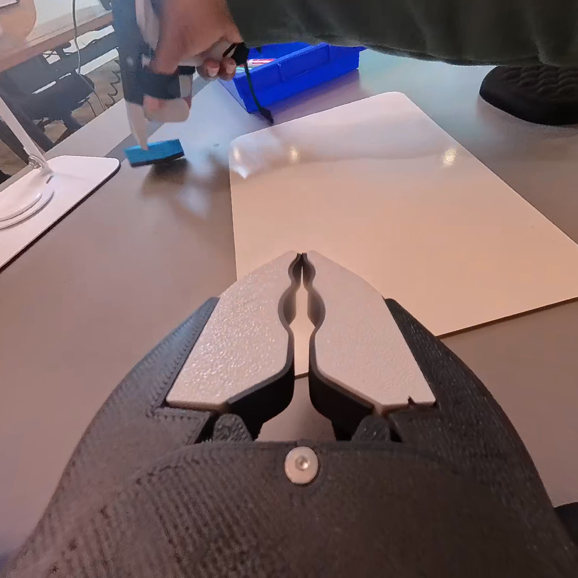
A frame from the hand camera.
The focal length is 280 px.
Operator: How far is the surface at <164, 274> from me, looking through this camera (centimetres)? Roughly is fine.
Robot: 25 cm.
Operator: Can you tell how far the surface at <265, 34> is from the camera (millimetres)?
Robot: 236 mm.
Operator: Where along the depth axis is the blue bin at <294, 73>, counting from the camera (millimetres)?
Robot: 372 mm.
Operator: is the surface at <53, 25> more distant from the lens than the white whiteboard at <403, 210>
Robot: Yes.
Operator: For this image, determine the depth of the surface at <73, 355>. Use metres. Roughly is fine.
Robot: 0.22 m.
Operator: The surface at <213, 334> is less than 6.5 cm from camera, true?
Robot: No.
